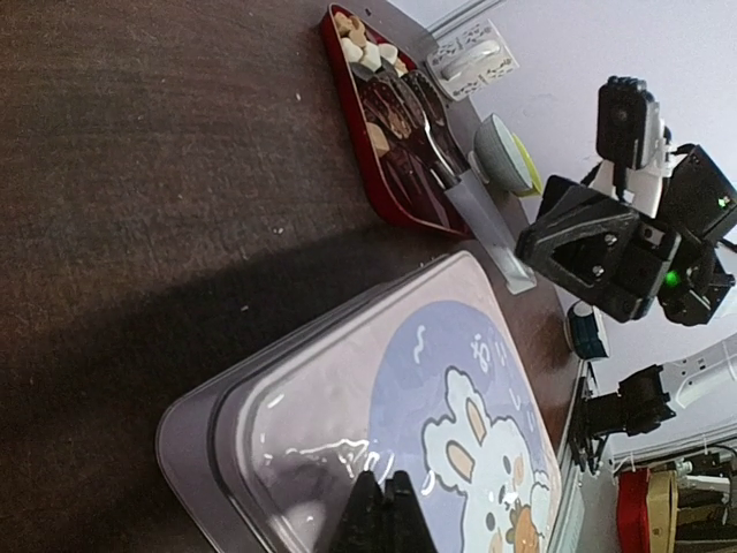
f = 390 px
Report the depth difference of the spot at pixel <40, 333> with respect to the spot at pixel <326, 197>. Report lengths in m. -0.137
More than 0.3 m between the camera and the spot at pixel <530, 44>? Yes
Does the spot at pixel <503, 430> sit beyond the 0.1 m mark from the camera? Yes
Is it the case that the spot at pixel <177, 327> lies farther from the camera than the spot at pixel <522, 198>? No
